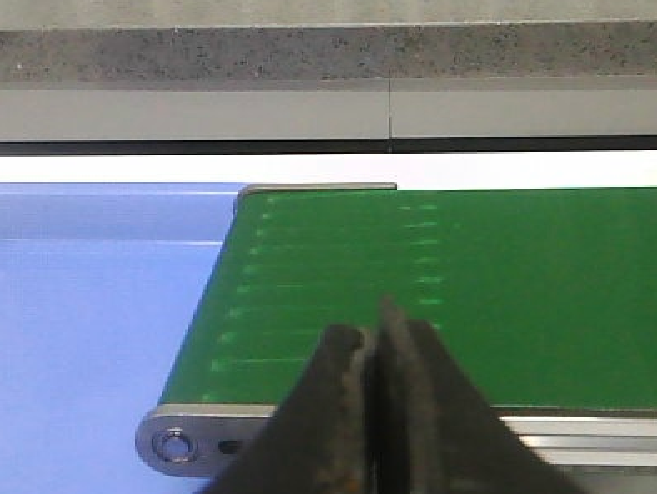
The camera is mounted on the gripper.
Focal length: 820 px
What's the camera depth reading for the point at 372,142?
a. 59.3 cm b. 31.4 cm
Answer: a
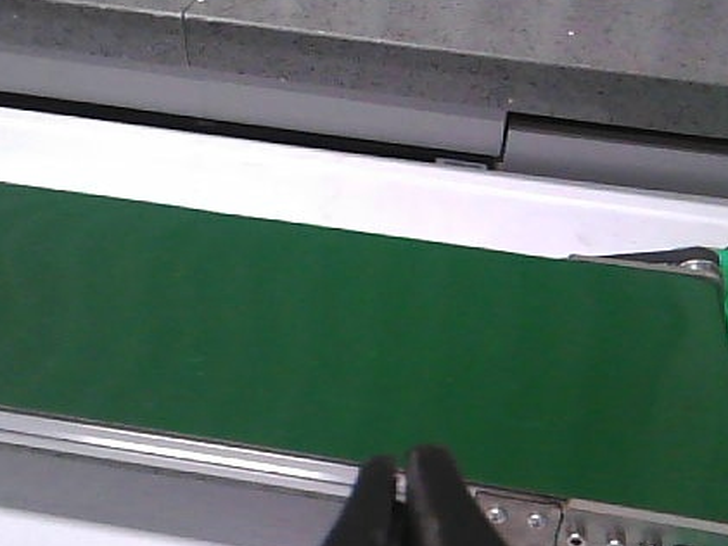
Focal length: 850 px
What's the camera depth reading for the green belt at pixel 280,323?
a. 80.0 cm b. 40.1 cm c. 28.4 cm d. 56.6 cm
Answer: b
